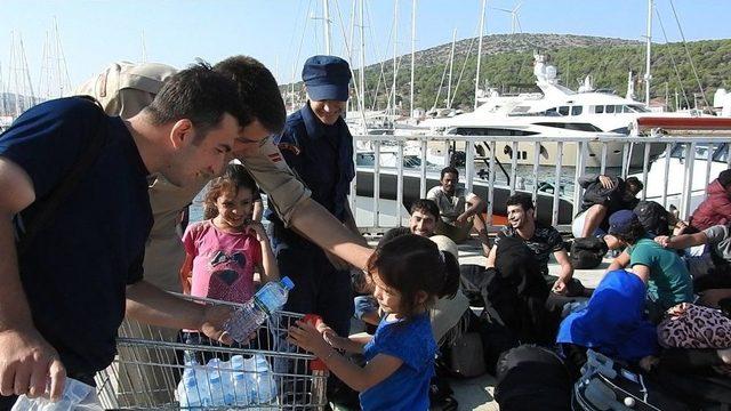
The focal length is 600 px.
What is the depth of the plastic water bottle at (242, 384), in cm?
189.2
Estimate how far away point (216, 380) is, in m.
1.875
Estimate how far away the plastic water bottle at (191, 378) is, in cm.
185.6
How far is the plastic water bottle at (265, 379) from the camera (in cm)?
189.6
